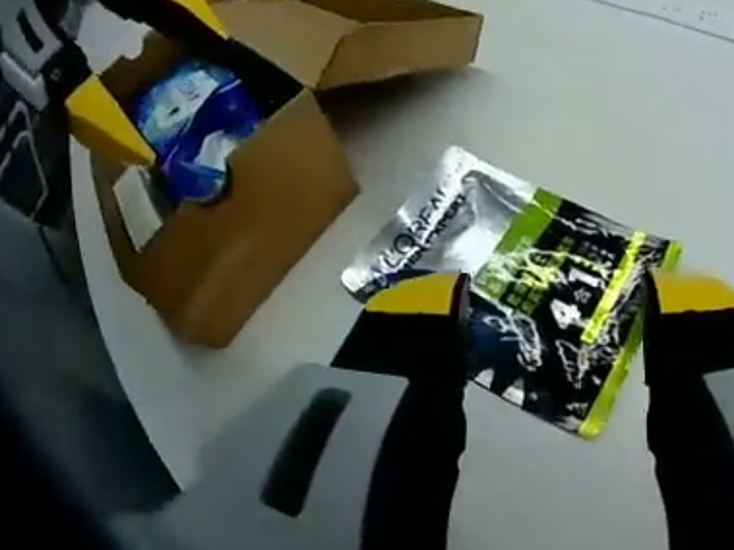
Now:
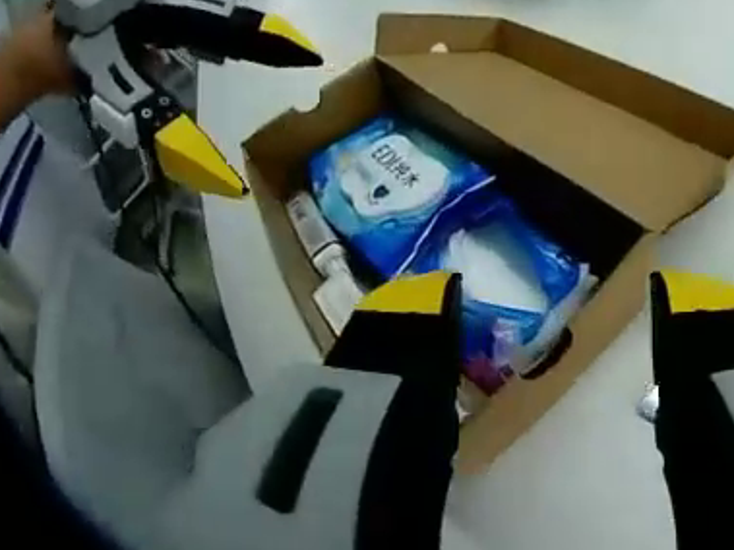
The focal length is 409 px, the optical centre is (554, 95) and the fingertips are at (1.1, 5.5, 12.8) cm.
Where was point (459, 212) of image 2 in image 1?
[214, 111]
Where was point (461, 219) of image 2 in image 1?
[219, 120]
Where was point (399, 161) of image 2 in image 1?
[193, 87]
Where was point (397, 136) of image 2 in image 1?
[199, 71]
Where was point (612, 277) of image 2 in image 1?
[271, 121]
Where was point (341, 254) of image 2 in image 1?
[147, 169]
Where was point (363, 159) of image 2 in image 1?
[172, 93]
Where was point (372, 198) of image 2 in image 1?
[168, 117]
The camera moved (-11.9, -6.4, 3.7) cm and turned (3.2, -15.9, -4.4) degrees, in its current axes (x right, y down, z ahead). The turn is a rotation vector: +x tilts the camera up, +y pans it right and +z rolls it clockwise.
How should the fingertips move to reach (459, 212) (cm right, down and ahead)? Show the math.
In image 1: (214, 111)
Lens distortion: too large to triangulate
Estimated depth ≈ 24.0 cm
Right of the camera ≈ -5.8 cm
Down from the camera ≈ 7.2 cm
Offset = (right, down, depth) - fingertips = (-5.8, 7.2, 24.0) - (1.1, 5.5, 12.8) = (-6.9, 1.7, 11.2) cm
Between the fingers? no
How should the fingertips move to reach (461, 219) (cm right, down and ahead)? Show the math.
In image 1: (219, 120)
Lens distortion: too large to triangulate
Estimated depth ≈ 23.7 cm
Right of the camera ≈ -5.6 cm
Down from the camera ≈ 7.6 cm
Offset = (right, down, depth) - fingertips = (-5.6, 7.6, 23.7) - (1.1, 5.5, 12.8) = (-6.7, 2.1, 10.9) cm
Between the fingers? no
